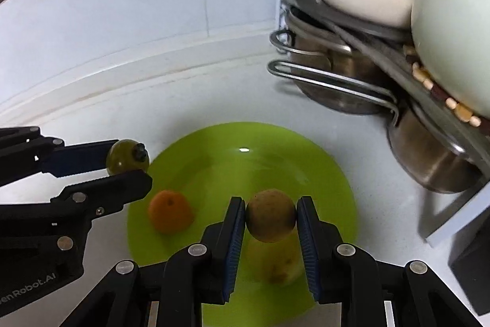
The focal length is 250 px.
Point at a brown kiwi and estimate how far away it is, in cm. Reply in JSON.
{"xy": [271, 214], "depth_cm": 11.1}
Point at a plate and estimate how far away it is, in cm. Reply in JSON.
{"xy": [267, 150], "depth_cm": 27.4}
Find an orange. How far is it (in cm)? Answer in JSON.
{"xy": [170, 211], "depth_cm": 18.9}
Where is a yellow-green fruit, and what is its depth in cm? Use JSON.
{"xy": [279, 262], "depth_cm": 15.5}
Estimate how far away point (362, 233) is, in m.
0.217
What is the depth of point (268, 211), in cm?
11.2
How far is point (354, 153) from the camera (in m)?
0.288
